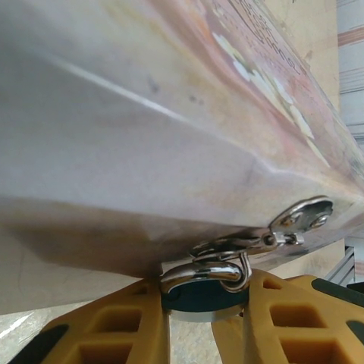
What is the distance between the camera and the small dark blue-teal padlock near (205, 297)? Reply in plain English.
Approximately 8.0 cm.
More than 2.3 cm between the camera and pixel (259, 130)? (Y/N)
Y
What's the distance from my viewpoint to pixel (295, 299)? Reply in plain English.
Depth: 7.1 cm.
I'm trying to figure out if pixel (93, 59) or pixel (323, 312) is closer to the camera. Which? Reply in plain English.
Pixel (93, 59) is in front.
What's the z-distance of pixel (234, 143) from the camera? Reply in plain English.
The depth is 5.0 cm.
How distant is pixel (28, 202) from the small dark blue-teal padlock near (205, 297)? Reply in plain English.
I'd say 5.2 cm.
need distance pixel (259, 130) to pixel (153, 291)
Reply in plain English.
~5.2 cm
Depth reading at pixel (153, 291)? Reply in plain English.
Roughly 8.0 cm from the viewpoint.
